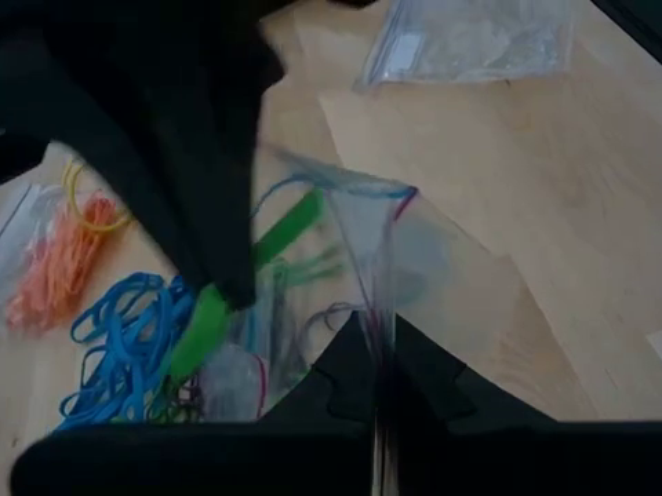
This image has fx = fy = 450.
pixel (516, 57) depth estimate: 0.37 meters
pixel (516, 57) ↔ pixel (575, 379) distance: 0.26 meters
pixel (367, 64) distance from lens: 0.43 meters
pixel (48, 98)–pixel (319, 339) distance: 0.23 meters
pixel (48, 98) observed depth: 0.11 meters
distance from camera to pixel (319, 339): 0.30 meters
